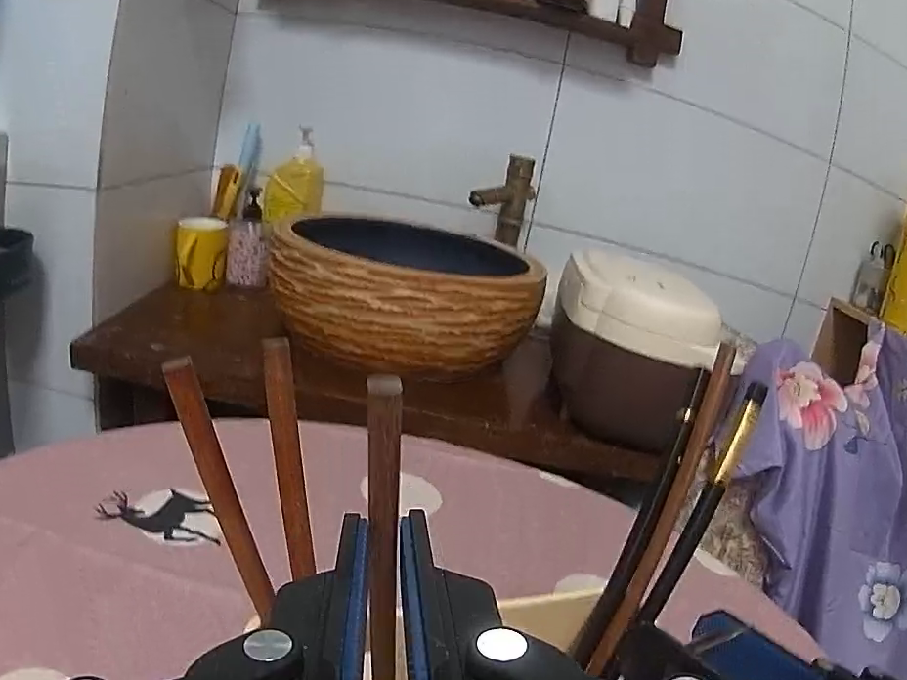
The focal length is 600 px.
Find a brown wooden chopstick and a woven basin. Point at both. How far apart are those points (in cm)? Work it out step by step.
Brown wooden chopstick: at (716, 394), depth ≈ 20.3 cm
Woven basin: at (396, 297), depth ≈ 66.1 cm
Difference in the image plane ≈ 14.8 cm
Depth difference = 66.1 - 20.3 = 45.8 cm
Distance = sqrt(difference in the image plane^2 + depth difference^2) = sqrt(14.8^2 + 45.8^2) = 48.1 cm
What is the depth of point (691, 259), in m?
1.027
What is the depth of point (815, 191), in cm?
93.4
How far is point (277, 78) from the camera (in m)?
0.973
